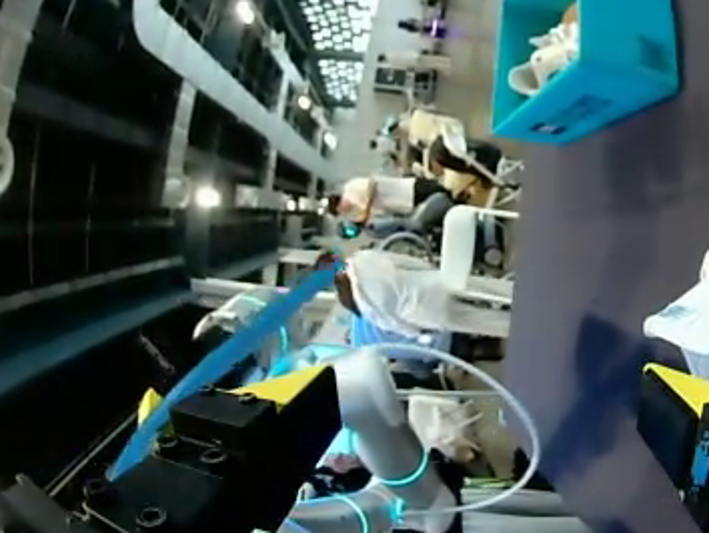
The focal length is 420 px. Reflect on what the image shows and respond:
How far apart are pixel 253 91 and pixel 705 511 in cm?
854.9

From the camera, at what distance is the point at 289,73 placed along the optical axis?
767.6cm

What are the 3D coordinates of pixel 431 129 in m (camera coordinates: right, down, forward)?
(0.495, -0.921, 2.695)

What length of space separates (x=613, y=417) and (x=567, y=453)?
0.173 m

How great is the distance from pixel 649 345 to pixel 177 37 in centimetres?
699.3

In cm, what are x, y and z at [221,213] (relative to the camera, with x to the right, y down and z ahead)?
(-256.8, -91.0, 769.6)

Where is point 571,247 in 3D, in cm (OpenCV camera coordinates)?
(36.6, -2.8, 64.6)

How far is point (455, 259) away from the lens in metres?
1.917

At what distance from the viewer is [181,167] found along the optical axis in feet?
21.795

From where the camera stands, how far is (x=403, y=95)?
6.821 m

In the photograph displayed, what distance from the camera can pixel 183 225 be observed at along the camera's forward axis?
22.853 ft

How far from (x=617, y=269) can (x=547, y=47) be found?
34.8 cm

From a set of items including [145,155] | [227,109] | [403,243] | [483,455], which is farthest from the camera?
[227,109]

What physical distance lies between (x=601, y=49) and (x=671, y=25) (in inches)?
4.99

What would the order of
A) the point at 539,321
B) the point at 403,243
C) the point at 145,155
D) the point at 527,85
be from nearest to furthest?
the point at 527,85, the point at 539,321, the point at 403,243, the point at 145,155

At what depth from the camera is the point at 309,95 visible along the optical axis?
7.898m

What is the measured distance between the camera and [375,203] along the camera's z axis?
3.293 metres

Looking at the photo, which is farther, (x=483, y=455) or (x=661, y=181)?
(x=483, y=455)

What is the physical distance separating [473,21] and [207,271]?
614.6cm

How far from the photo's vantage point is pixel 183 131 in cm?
648.0

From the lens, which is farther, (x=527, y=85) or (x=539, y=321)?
(x=539, y=321)

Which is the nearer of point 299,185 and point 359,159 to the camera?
point 359,159

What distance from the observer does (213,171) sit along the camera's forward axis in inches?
290.71
